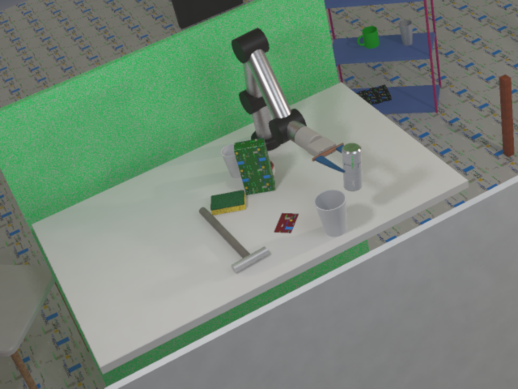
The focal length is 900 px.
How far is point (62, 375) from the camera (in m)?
3.66
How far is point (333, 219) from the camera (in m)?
2.52
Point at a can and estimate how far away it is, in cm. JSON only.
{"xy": [352, 167], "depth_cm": 248.8}
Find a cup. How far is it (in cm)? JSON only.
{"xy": [332, 211], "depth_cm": 249.6}
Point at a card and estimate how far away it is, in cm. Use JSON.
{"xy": [286, 223], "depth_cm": 266.1}
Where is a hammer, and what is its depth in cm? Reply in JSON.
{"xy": [234, 243], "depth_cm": 260.2}
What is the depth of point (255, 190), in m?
2.79
